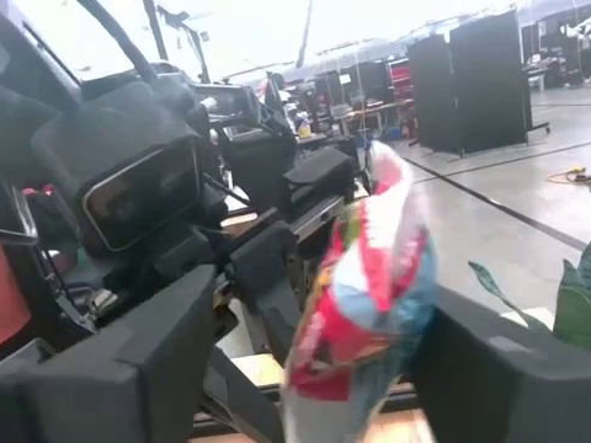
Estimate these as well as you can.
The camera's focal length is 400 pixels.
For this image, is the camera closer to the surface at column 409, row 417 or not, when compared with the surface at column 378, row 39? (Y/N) Y
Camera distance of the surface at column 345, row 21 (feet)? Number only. 15.5
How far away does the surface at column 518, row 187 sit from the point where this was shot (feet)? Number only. 13.6
